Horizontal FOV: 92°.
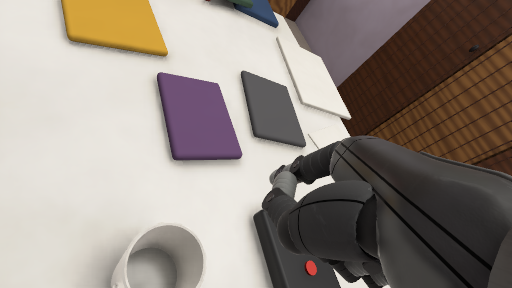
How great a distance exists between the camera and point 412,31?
6.393 ft

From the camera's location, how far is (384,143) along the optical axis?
0.308 feet

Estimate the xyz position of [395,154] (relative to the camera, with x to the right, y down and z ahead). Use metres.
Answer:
(0.045, 0.003, 0.080)

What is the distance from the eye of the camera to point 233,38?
2.546 feet

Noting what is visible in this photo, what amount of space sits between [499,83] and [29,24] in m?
2.195

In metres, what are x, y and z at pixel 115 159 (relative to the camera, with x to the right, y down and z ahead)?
(-0.210, 0.023, 0.373)

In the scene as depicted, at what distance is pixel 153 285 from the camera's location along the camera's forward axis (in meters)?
0.307

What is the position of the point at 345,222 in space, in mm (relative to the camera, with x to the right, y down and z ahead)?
(26, 23, 72)

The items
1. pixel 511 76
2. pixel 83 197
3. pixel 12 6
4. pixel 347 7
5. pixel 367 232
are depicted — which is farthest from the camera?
pixel 347 7

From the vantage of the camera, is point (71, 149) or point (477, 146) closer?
point (71, 149)

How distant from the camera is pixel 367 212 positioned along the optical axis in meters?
0.070

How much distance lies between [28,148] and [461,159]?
2.142 metres

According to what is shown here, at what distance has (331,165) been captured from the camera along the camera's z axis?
0.106 metres

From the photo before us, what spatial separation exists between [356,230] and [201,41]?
0.693m

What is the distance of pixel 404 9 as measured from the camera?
7.853ft

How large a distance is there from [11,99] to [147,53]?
0.821 feet

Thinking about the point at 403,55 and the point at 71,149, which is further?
the point at 403,55

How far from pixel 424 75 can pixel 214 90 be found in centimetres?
192.6

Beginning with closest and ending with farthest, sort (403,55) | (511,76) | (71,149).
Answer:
(71,149) < (511,76) < (403,55)

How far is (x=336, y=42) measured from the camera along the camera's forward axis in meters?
2.997

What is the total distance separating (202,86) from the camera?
1.773 feet

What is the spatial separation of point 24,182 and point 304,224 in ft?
1.196

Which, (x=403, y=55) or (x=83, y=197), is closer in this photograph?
(x=83, y=197)
